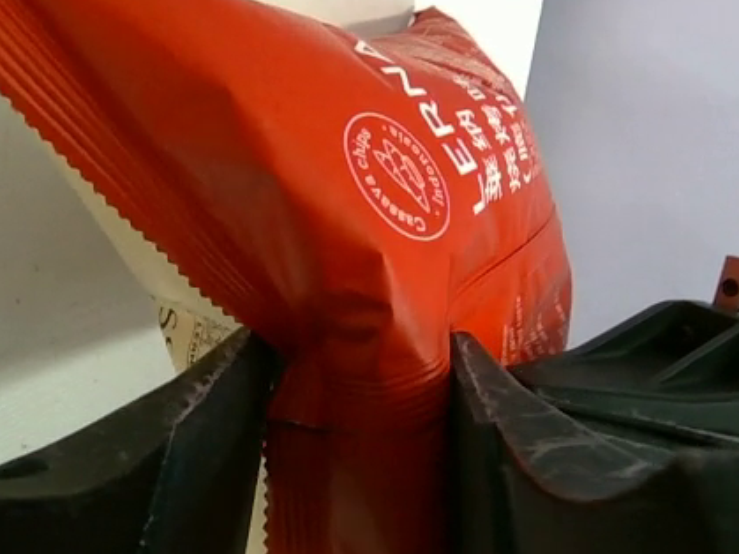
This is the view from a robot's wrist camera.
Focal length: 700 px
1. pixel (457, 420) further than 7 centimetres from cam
Yes.
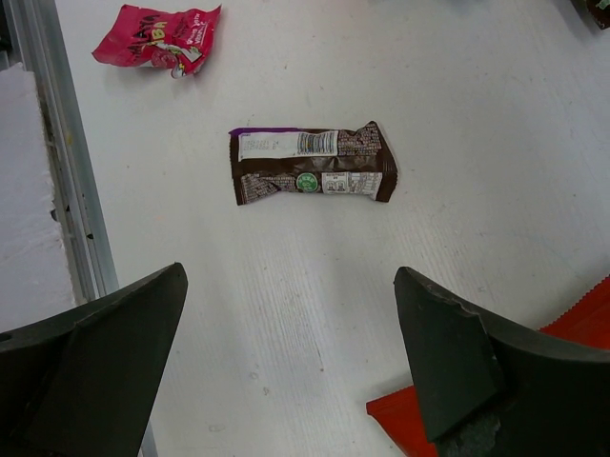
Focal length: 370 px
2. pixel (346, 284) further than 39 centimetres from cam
No.
